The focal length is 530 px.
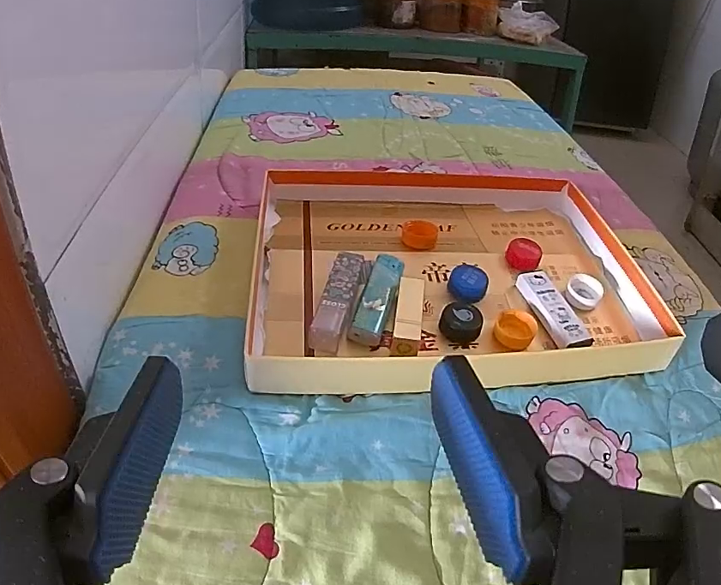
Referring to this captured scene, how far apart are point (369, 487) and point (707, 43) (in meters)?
2.46

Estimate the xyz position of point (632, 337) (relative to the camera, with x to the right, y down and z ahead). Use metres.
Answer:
(0.208, 0.040, 0.365)

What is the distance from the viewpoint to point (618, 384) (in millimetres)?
328

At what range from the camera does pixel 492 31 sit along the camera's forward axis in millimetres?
1130

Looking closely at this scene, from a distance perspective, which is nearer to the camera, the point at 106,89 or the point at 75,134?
the point at 75,134

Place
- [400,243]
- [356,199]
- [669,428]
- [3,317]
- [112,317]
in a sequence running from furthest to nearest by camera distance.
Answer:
[356,199] → [400,243] → [112,317] → [669,428] → [3,317]

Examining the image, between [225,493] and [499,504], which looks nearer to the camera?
[499,504]

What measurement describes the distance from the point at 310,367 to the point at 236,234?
0.601ft

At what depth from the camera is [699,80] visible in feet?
6.13

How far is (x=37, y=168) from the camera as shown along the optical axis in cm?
22.9

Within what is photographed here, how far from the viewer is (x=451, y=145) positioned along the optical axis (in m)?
0.61

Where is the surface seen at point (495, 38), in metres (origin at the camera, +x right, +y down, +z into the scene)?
(0.333, -0.592, 1.118)

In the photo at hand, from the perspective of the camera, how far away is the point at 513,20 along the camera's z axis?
109.2cm

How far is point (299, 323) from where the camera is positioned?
353mm

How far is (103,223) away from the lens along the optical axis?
12.77 inches

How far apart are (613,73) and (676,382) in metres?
2.15

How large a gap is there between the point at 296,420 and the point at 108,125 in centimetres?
23.2

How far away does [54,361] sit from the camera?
260 mm

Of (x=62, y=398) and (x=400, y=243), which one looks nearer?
(x=62, y=398)

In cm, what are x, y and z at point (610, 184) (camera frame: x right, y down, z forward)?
(30.3, -12.0, 57.2)

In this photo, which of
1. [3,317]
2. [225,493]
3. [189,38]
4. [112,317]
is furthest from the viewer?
[189,38]

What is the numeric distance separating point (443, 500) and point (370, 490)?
0.04 m

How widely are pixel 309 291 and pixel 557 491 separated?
1.010ft
